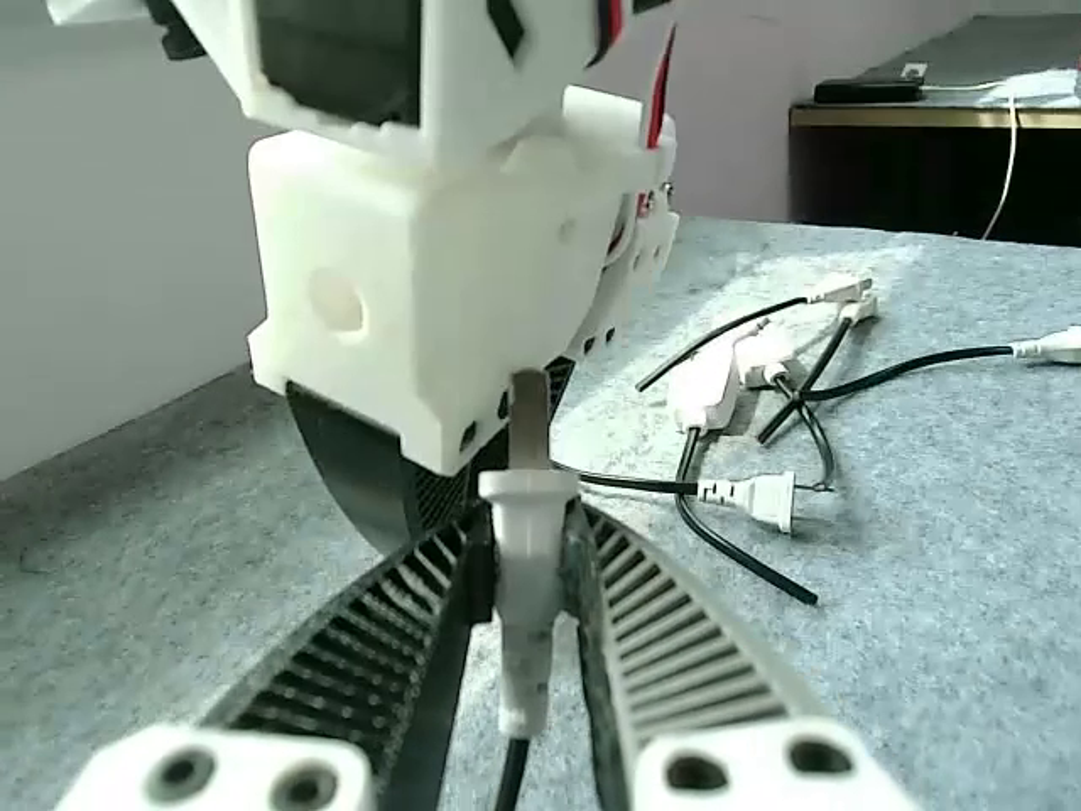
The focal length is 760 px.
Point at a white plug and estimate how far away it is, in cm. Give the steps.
Position in the image: (764, 497)
Opposite edges: (708, 502), (793, 502)
Apparent size = 793 - 708 = 85 px
Physical size ≈ 3.3 cm
Depth = focal length × physical size / apparent size = 760 × 3.3 / 85 = 29.5 cm
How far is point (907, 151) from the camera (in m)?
1.18
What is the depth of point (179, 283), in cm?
47.8
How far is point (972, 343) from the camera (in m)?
0.42
